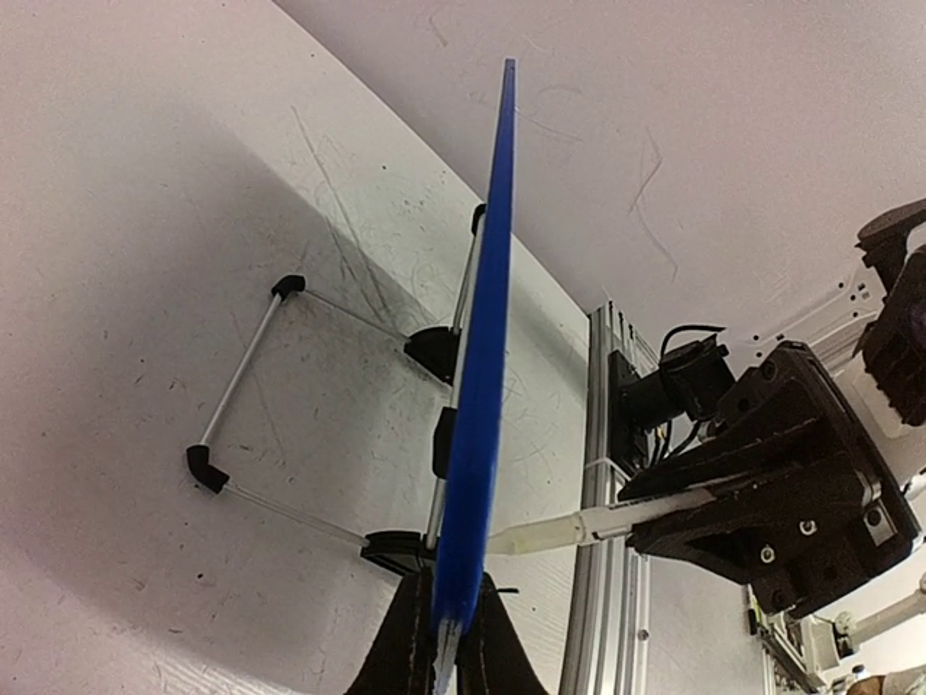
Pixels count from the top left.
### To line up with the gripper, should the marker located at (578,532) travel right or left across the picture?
left

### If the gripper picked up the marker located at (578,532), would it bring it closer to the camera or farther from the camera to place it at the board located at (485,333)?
closer

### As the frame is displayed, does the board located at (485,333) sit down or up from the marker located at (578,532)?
up

